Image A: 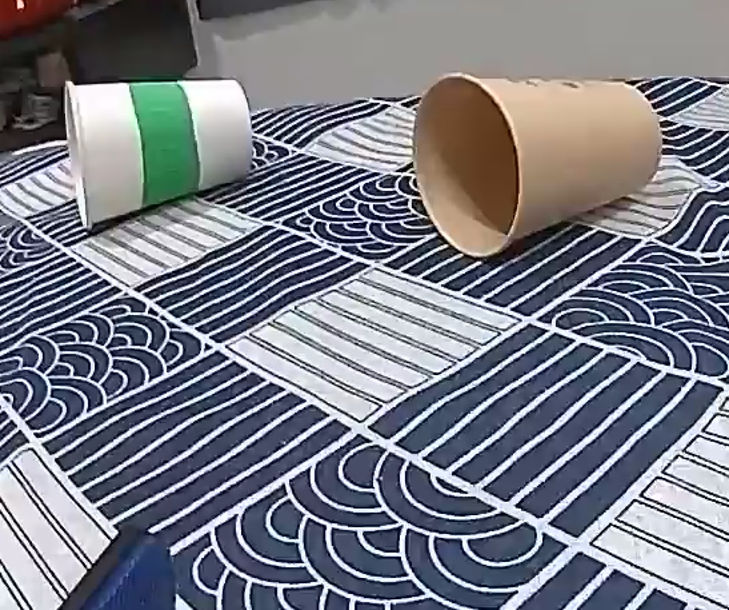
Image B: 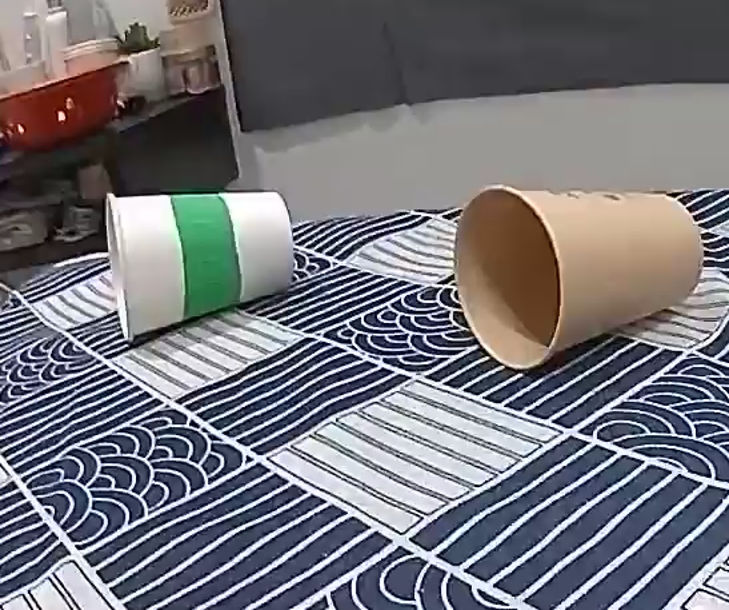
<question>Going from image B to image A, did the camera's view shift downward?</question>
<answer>yes</answer>
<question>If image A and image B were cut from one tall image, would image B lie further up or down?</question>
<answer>up</answer>
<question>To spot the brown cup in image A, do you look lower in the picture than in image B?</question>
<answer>no</answer>
